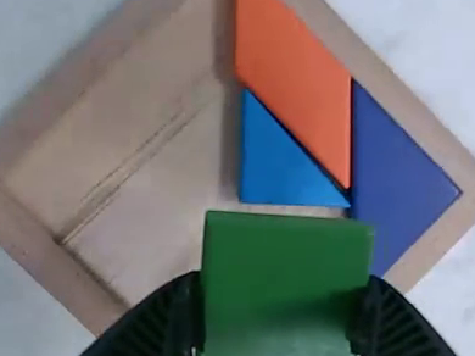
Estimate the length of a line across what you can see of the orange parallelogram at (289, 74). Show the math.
Real size ≈ 2.3 cm
Edge pixels: (262, 101), (322, 43)
Size in the image = √((322 − 262)² + (101 − 43)²) = 83 px
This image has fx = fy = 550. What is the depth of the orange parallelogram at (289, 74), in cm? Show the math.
Depth = focal length × real size ÷ size in the image = 550 × 2.3 ÷ 83 = 15.2 cm
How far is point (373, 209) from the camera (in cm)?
16.1
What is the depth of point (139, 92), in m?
0.160
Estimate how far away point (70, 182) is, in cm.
16.2
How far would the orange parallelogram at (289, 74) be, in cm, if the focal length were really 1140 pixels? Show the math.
Depth = focal length × real size ÷ size in the image = 1140 × 2.3 ÷ 83 = 31.6 cm
